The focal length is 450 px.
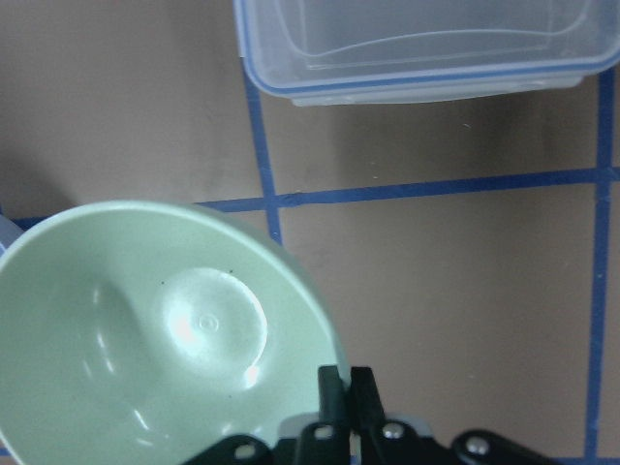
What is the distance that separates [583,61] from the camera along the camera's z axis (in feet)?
0.745

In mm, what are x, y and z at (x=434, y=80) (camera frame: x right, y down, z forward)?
(64, -79, 234)

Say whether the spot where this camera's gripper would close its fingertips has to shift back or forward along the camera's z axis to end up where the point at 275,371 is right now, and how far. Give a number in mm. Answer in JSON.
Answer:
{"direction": "forward", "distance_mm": 44}

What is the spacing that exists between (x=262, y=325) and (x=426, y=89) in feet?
0.487

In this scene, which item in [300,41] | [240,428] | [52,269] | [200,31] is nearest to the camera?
[52,269]

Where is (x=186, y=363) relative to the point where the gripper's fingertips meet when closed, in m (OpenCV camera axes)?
(-0.072, 0.006, 0.057)

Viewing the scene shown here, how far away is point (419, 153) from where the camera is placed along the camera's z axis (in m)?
0.322

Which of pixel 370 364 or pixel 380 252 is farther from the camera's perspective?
pixel 370 364

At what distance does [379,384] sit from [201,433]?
201mm

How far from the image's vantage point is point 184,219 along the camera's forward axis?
180mm

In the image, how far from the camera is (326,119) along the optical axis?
0.326 metres

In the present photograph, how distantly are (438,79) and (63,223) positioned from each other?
0.187 m

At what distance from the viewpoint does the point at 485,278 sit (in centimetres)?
33.9

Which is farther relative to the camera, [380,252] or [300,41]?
[380,252]

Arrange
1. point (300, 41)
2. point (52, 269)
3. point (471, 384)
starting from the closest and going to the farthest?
point (52, 269) → point (300, 41) → point (471, 384)

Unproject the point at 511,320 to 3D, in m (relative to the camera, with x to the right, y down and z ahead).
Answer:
(0.153, 0.067, 0.344)

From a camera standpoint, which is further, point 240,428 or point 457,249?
point 457,249

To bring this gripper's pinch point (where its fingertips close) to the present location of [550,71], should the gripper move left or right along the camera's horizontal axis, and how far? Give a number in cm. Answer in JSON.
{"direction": "right", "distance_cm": 10.9}

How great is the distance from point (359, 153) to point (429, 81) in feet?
0.328

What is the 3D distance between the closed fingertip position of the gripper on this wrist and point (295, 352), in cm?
3.6

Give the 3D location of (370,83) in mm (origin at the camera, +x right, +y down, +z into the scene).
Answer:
(31, -78, 238)

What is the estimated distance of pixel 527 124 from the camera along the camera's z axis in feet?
1.006

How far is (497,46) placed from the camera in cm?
29.4

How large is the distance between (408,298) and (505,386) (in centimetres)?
10.5

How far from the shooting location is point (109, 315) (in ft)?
0.669

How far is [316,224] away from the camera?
1.144 feet

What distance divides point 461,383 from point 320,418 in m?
0.277
